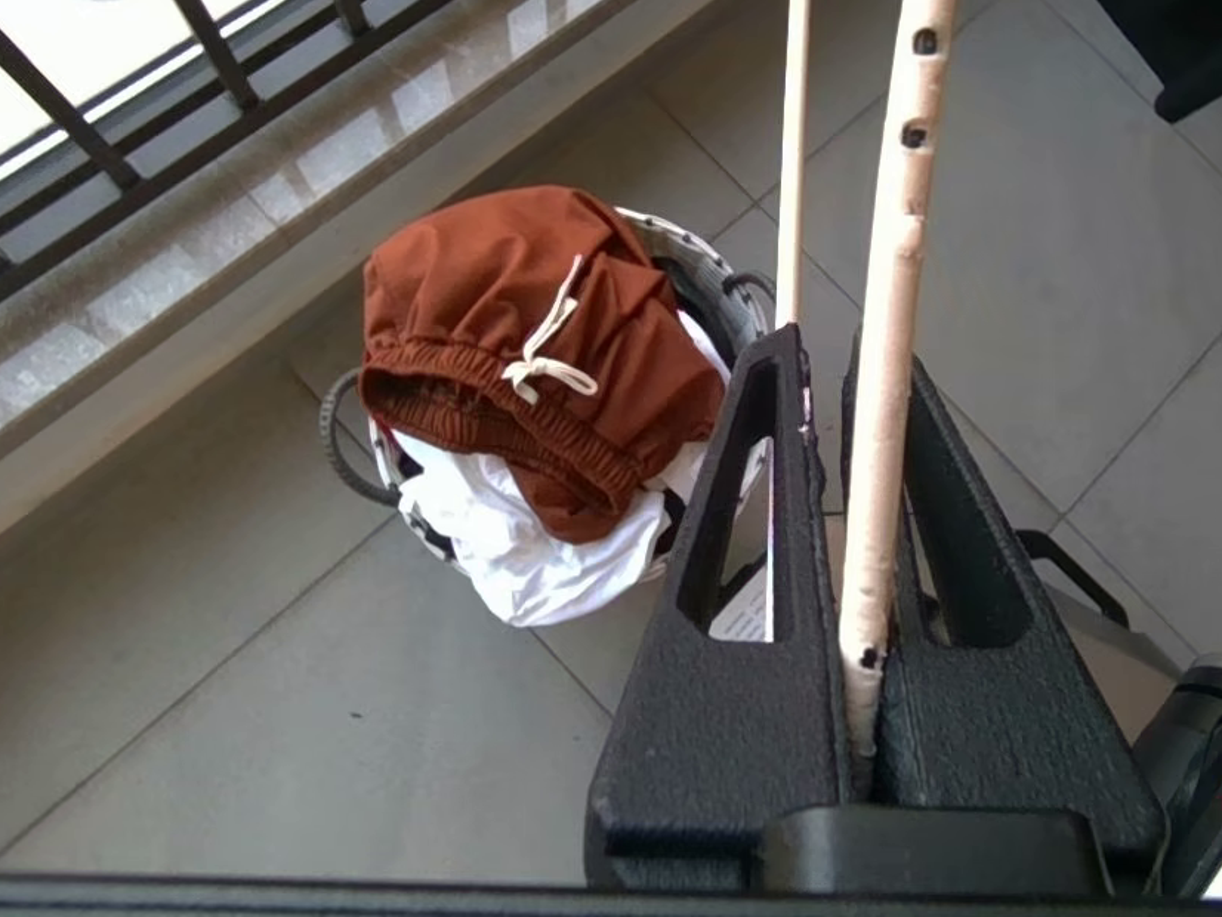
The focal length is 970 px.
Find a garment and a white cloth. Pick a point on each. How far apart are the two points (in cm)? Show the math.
Garment: at (537, 367), depth ~ 76.5 cm
White cloth: at (543, 581), depth ~ 83.5 cm
Difference across the image ~ 18.3 cm
Depth difference = 83.5 - 76.5 = 7.0 cm
Distance = sqrt(difference across the image**2 + depth difference**2) = sqrt(18.3**2 + 7.0**2) = 19.6 cm
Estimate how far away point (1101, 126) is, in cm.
147.1
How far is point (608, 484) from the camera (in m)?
0.811
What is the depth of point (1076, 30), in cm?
149.7
